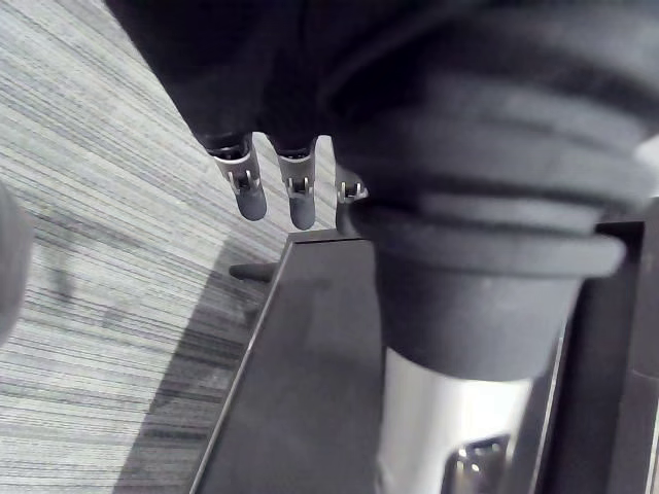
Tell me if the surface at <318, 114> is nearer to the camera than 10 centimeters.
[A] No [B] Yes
[B]
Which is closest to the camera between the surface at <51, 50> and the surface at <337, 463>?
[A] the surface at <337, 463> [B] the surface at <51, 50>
[A]
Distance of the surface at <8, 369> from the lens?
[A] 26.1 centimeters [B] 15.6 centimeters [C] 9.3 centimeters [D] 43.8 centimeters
[D]
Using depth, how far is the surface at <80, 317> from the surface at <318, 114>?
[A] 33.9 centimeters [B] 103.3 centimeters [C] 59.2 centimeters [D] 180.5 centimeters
[C]
